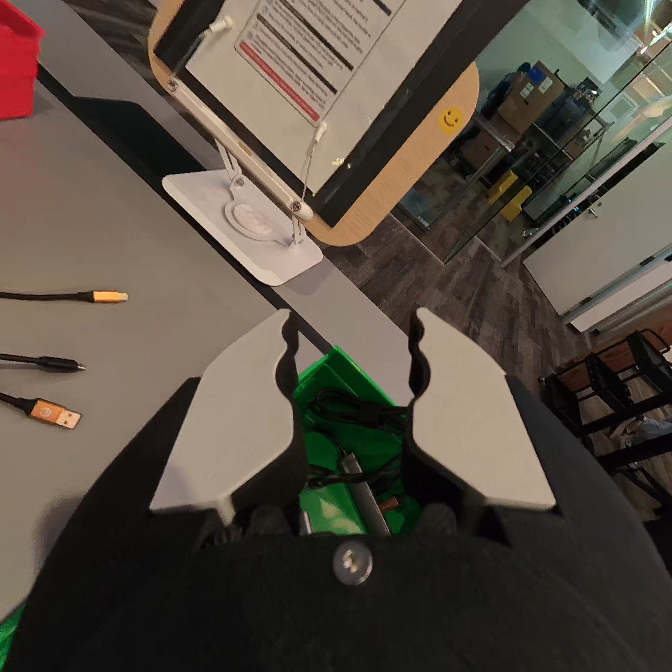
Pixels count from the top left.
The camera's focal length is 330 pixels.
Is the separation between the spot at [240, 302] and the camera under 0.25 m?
no
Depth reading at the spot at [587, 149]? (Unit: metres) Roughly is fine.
Somewhere near 4.3 m.
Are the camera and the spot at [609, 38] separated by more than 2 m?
yes
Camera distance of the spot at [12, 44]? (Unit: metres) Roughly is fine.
Roughly 0.4 m from the viewpoint.
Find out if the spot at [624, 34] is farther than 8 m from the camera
no
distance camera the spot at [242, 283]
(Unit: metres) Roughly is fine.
I'd estimate 0.5 m.
